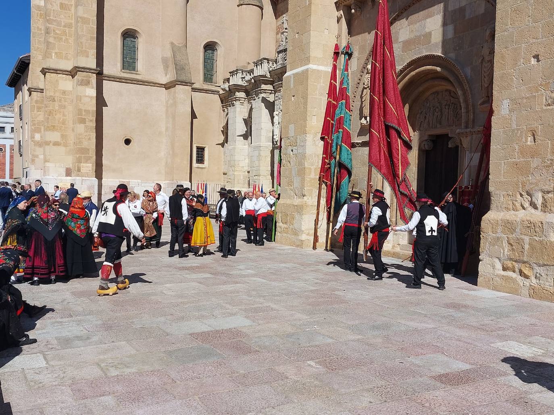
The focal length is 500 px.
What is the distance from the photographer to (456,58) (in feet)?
33.7

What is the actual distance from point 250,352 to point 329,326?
52.1 inches

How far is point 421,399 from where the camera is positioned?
152 inches

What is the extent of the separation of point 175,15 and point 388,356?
24.4 metres

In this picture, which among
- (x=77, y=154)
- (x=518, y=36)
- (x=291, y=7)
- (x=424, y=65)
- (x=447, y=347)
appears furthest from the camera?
(x=77, y=154)

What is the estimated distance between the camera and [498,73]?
827 cm

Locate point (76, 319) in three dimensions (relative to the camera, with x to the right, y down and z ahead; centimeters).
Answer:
(-239, 134, 602)

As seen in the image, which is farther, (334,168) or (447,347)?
(334,168)

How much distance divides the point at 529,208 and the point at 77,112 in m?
20.6

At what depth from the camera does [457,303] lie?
724 cm

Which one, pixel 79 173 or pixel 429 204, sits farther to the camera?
pixel 79 173

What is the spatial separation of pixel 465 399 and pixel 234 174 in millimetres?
22378

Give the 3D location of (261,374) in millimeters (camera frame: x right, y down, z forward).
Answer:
(-133, 1438, 4324)

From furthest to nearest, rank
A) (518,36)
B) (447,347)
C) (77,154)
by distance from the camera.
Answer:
1. (77,154)
2. (518,36)
3. (447,347)

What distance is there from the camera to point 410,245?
12.2 m

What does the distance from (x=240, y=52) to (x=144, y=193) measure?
15588 mm

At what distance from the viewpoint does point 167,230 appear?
18.1m

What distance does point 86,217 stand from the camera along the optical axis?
28.6ft

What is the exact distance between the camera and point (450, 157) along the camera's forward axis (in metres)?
11.4

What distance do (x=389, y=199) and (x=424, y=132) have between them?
187cm

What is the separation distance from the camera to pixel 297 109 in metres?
13.9

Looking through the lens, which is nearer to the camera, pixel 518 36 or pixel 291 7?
pixel 518 36

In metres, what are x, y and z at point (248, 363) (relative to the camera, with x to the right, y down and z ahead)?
(-0.26, 1.42, 4.59)
